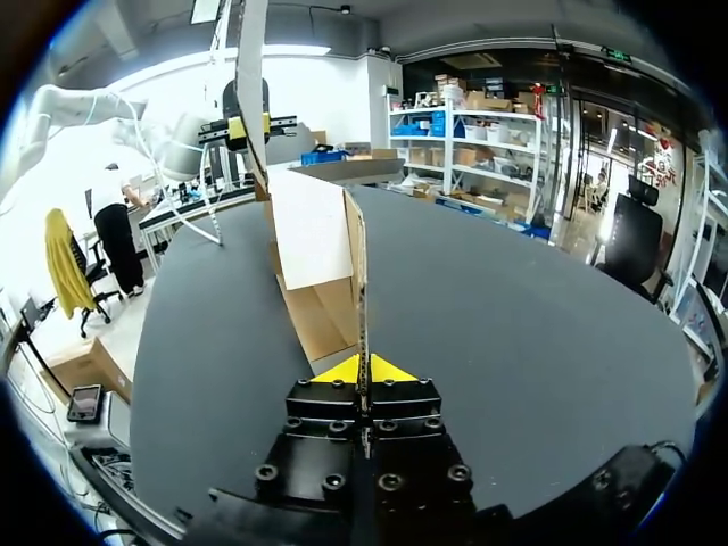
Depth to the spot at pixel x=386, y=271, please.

32 cm, roughly.

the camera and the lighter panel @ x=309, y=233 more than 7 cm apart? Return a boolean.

true

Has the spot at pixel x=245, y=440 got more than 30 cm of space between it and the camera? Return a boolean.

false

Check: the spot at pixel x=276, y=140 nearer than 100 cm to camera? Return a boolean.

false

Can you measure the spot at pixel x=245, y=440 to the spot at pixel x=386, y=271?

About 26 cm, straight-line.

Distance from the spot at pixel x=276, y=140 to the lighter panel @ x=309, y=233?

Just about 322 cm.

